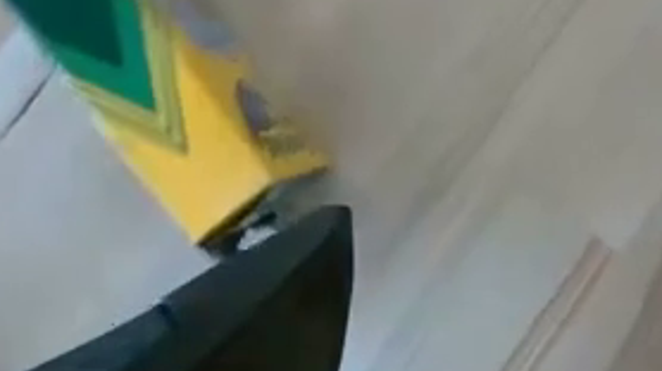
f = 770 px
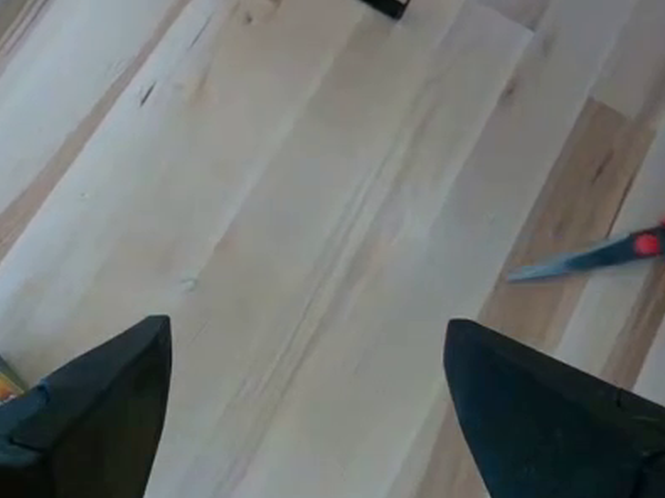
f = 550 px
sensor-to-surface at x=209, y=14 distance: 306 millimetres.
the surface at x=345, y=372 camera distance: 280 millimetres.
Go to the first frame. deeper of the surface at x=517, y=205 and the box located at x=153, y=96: The surface at x=517, y=205.
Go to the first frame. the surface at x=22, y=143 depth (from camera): 302 millimetres.
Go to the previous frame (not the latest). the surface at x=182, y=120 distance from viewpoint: 218 millimetres.
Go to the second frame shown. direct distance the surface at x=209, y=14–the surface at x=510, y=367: 284 millimetres.
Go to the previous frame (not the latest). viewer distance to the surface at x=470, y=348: 281 millimetres.
